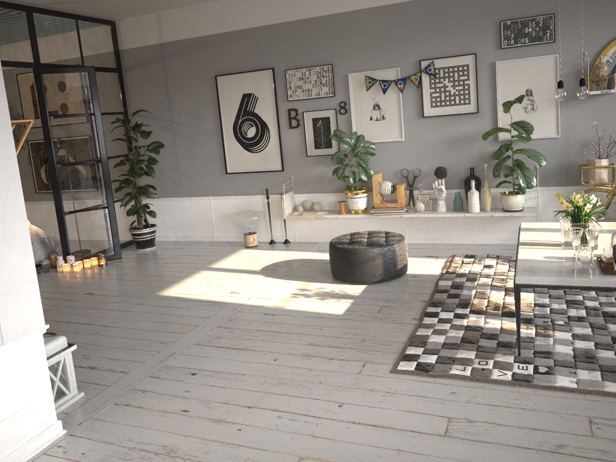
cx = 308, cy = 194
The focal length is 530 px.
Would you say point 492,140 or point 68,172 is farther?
point 68,172

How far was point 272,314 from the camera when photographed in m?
4.20

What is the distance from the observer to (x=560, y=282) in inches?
117

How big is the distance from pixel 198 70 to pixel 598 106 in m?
4.55

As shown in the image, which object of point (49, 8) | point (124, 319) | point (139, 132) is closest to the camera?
point (124, 319)

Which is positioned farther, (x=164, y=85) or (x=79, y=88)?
(x=164, y=85)

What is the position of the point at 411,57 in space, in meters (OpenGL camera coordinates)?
(1.11, 1.47, -5.70)

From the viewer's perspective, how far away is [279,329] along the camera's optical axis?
3895 mm

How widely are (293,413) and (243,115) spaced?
441cm

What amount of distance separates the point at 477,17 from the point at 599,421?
409 centimetres

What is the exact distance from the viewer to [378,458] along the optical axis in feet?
7.71

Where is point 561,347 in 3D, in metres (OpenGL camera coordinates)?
(1.51, -0.91, -3.17)

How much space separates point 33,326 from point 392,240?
3056 mm

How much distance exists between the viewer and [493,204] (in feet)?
18.5

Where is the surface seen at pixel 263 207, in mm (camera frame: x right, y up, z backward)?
(-565, -167, -6712)

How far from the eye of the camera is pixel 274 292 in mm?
4731

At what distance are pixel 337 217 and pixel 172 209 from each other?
8.24 ft

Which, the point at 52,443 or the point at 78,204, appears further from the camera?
the point at 78,204

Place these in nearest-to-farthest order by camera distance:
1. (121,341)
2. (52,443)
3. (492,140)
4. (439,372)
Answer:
(52,443) < (439,372) < (121,341) < (492,140)

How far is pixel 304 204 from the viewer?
6331mm

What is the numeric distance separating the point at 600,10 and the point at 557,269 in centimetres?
313

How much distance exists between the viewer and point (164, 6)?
653 cm

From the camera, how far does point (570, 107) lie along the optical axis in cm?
520
